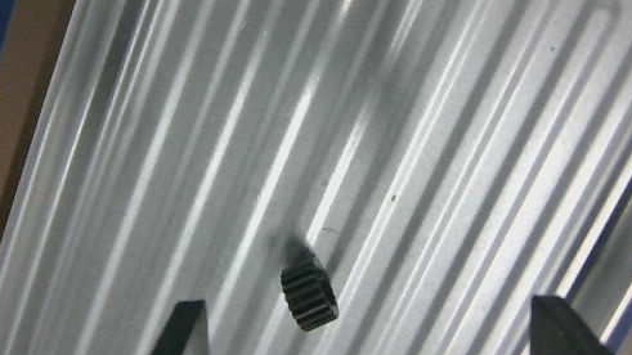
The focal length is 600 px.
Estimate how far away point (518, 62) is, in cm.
19.2
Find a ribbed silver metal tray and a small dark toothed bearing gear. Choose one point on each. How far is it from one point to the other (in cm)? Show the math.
Ribbed silver metal tray: pixel (372, 35), depth ≈ 19.0 cm
Small dark toothed bearing gear: pixel (306, 283), depth ≈ 19.0 cm
Difference across the image ≈ 8.1 cm
Depth difference = 19.0 − 19.0 = 0.0 cm
Straight-line distance = √(difference across the image² + depth difference²) = √(8.1² + 0.0²) = 8.1 cm
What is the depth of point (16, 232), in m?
0.195
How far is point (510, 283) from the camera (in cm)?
20.9
